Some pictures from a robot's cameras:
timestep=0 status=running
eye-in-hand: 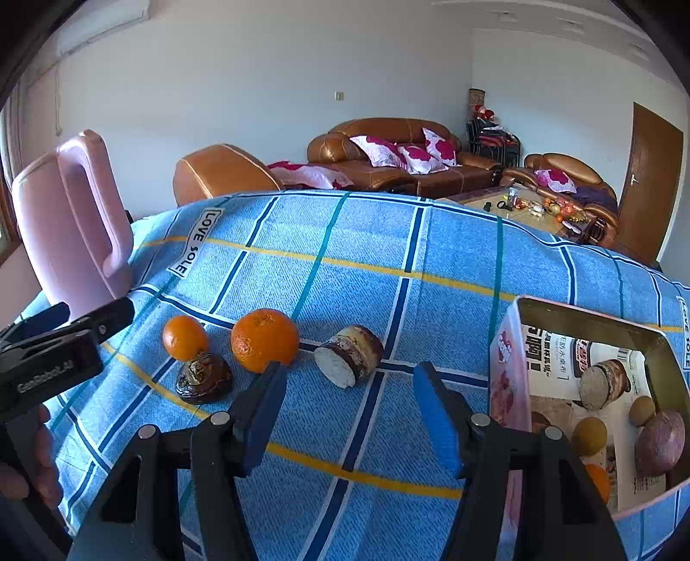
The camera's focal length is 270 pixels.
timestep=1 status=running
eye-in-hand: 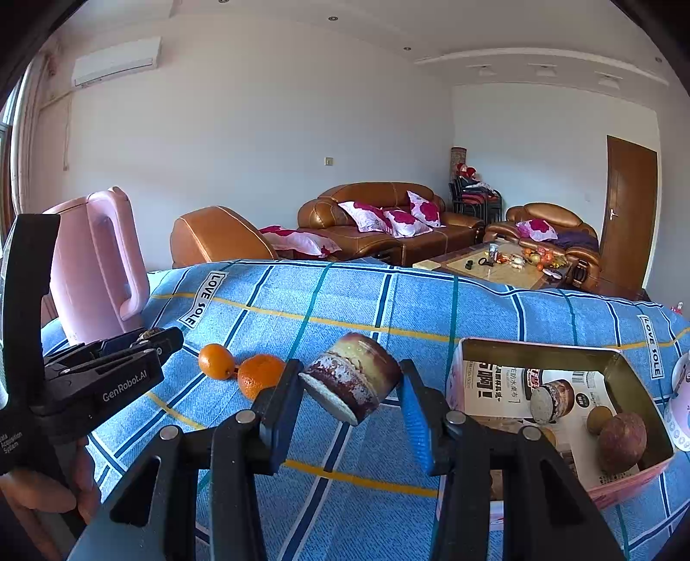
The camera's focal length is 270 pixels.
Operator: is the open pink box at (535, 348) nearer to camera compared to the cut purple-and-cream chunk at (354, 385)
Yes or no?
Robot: No.
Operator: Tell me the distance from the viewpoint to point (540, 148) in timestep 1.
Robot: 263 cm.
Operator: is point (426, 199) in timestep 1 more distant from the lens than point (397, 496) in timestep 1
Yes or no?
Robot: Yes.
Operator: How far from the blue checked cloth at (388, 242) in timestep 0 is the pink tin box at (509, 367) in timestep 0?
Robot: 14 cm.
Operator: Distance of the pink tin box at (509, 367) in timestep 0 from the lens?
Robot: 13 cm.
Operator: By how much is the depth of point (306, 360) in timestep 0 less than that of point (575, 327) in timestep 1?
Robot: 4 cm.
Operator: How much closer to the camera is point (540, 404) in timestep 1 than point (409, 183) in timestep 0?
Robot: 165 cm.
